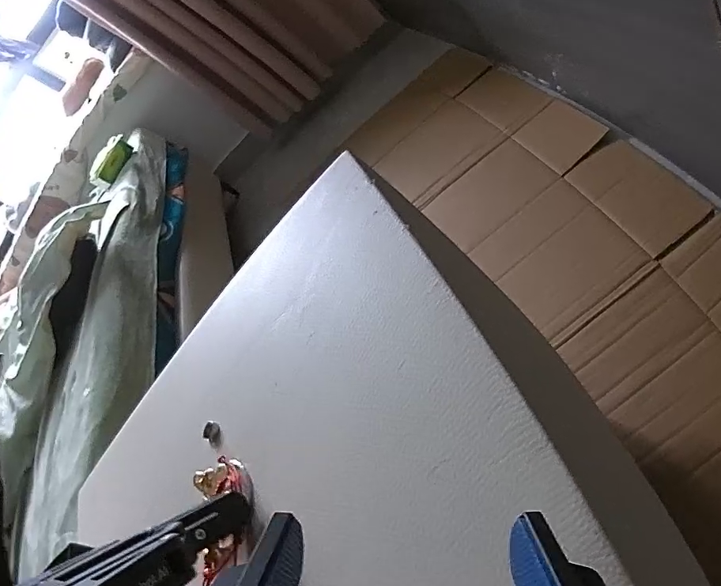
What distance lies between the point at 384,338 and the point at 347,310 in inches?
1.34

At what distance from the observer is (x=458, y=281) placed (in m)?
0.22

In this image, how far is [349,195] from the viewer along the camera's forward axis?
28.6 centimetres

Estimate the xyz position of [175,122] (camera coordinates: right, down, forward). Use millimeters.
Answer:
(-655, -634, 1591)

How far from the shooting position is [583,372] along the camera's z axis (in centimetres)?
57.8

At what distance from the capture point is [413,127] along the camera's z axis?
114.6cm

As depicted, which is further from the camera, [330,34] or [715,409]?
[330,34]

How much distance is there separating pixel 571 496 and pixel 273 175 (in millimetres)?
1562

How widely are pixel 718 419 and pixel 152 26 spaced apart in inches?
64.86

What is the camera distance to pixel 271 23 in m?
1.36

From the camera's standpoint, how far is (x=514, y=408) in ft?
0.49

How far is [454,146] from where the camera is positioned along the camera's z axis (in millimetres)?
999

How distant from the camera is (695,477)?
1.369 feet

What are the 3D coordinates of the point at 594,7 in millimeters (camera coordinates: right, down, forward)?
(277, -386, 495)

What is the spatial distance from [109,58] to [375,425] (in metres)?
1.80

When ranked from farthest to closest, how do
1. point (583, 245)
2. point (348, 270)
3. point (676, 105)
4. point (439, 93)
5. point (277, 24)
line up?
point (277, 24) → point (439, 93) → point (583, 245) → point (676, 105) → point (348, 270)

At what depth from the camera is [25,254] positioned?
1.64m

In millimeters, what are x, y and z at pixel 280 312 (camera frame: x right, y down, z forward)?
(-47, 11, 284)

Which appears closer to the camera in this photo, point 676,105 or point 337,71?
point 676,105

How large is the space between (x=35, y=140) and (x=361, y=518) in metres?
2.79

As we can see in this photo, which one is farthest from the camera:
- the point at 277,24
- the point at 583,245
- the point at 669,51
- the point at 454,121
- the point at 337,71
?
the point at 337,71

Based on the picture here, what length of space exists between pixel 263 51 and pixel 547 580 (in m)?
1.59

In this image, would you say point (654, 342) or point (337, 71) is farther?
point (337, 71)
